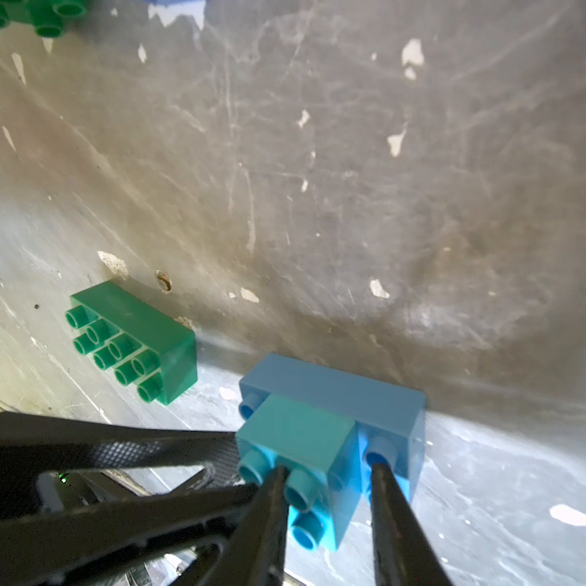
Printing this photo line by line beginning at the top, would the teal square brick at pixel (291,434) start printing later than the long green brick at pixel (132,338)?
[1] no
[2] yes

[2] yes

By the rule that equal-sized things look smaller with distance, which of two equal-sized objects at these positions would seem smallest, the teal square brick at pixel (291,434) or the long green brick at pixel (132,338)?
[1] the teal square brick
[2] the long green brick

[2] the long green brick

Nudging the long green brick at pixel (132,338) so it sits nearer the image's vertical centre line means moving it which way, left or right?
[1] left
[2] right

[2] right

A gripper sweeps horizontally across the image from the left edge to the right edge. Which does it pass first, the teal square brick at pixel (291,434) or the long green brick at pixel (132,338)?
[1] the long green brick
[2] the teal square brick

[1] the long green brick

